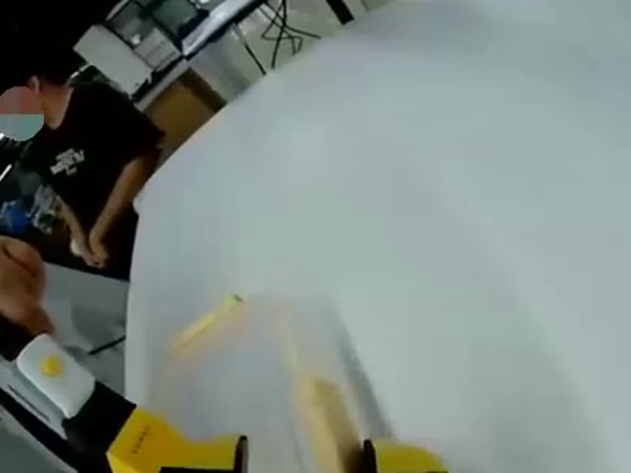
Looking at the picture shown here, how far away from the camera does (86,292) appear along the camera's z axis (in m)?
0.37

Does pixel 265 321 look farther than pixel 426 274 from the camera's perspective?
Yes

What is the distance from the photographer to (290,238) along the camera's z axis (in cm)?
28.2

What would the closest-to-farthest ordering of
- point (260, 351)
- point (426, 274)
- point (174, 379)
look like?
point (426, 274), point (260, 351), point (174, 379)

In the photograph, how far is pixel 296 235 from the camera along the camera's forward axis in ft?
0.92

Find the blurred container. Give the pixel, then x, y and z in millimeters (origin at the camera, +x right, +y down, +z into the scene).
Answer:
(254, 401), at (-43, 116, 211)

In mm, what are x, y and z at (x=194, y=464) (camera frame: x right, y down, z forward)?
(-34, 64, 73)

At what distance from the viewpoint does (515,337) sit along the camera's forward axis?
150 mm

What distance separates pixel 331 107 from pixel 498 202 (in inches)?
9.35

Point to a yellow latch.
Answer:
(324,423)

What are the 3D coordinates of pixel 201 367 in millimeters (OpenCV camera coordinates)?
(-98, 110, 256)

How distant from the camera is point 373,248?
9.15 inches

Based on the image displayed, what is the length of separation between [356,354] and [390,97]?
26.2 centimetres

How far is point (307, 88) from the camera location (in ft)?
1.43

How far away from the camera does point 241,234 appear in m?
0.32

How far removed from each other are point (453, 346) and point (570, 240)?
101 millimetres

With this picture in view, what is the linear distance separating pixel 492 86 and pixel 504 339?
236 mm

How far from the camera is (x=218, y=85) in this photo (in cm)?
203.1

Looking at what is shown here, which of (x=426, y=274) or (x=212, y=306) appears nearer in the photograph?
(x=426, y=274)
